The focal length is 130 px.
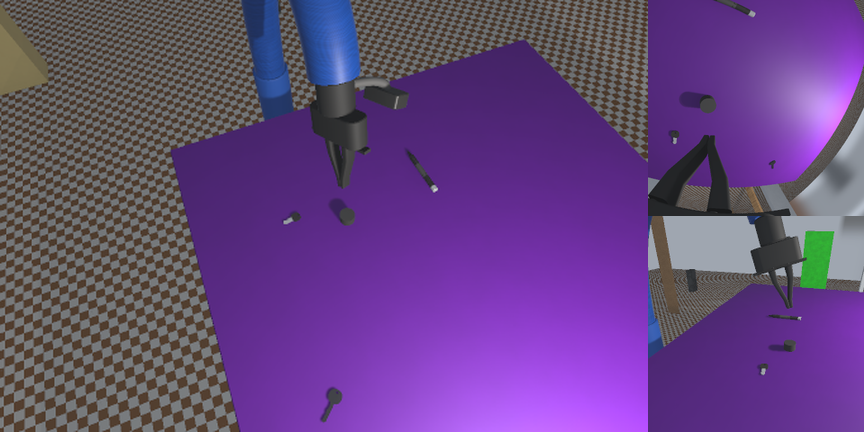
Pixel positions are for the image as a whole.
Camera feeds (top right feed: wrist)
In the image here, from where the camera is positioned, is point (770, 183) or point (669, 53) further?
point (770, 183)

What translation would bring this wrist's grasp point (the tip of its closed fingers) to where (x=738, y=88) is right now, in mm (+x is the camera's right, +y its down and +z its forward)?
(18, -81, 113)

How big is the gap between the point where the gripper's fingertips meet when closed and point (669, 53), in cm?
16.4

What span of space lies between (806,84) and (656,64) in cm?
35.7

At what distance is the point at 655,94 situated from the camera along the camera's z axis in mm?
179

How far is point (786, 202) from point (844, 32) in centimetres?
222.1

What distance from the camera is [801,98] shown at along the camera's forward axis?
1.138 feet

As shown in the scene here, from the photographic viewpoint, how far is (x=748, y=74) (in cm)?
24.9

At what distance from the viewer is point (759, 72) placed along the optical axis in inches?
10.11

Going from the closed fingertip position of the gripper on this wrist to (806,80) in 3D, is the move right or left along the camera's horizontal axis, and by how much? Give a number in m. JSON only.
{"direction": "right", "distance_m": 0.194}

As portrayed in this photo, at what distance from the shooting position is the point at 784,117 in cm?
34.9

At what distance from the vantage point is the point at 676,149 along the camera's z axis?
0.811ft

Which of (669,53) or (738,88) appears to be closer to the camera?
(669,53)

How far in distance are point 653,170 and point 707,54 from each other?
1.125ft

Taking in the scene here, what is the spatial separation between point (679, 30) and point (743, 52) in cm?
12.5

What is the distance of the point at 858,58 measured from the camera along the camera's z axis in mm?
443

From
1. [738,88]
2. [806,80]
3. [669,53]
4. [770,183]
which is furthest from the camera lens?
[770,183]

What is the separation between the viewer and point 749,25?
0.674 feet

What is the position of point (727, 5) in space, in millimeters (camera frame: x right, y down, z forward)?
(-38, -181, 166)

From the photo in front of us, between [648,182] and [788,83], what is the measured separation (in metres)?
1.52

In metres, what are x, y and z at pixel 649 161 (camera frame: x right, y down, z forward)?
(-0.269, 0.145, 0.225)

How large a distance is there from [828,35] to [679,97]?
1.423ft

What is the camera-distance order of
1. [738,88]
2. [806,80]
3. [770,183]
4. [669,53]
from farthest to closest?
[770,183], [806,80], [738,88], [669,53]

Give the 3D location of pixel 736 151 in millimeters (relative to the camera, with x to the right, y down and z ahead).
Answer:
(-51, 117, 327)

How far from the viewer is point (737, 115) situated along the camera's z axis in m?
0.28

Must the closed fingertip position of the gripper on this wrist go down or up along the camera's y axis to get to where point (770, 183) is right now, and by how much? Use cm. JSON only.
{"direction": "down", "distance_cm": 31.4}
